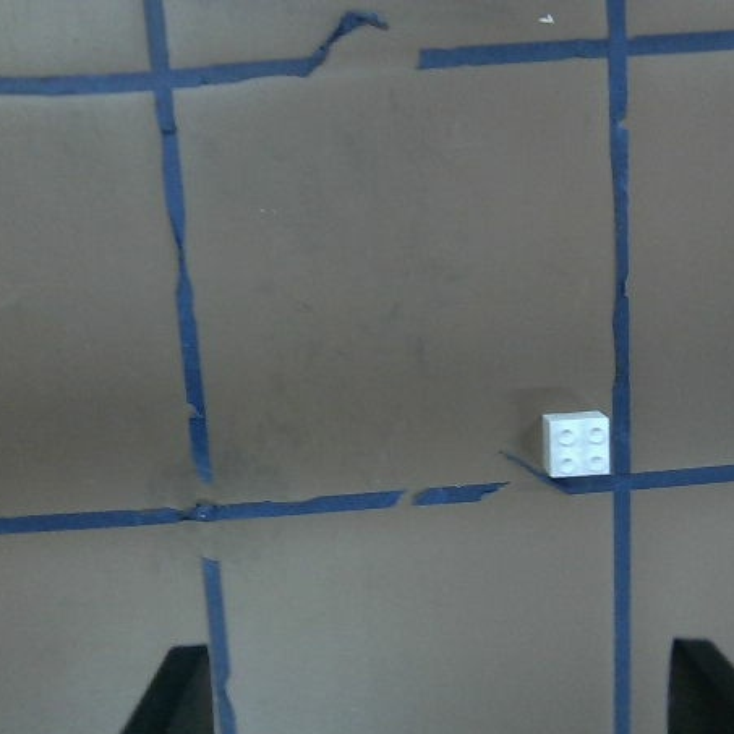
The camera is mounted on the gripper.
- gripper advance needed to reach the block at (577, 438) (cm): 24.9
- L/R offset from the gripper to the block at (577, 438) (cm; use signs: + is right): 9.3
